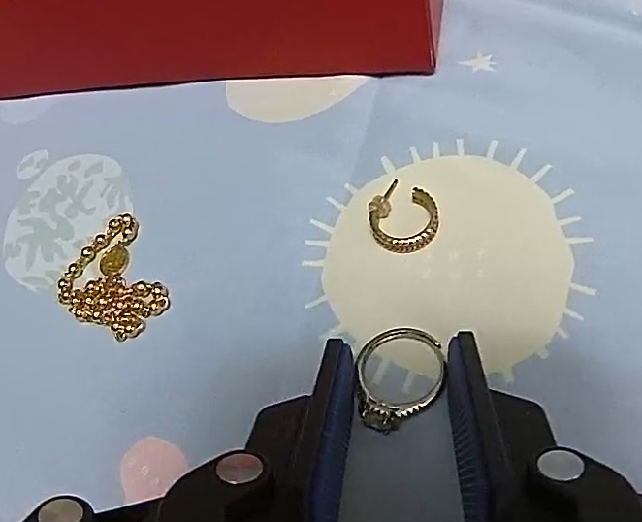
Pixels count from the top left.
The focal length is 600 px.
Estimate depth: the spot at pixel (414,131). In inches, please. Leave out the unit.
6.4
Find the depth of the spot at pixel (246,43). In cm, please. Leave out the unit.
17.5
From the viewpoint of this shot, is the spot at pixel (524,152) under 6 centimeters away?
no
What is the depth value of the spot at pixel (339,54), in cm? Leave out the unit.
17.2
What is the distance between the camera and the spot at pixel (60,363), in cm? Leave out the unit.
15.1
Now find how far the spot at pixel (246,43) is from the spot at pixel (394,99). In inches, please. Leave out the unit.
1.9
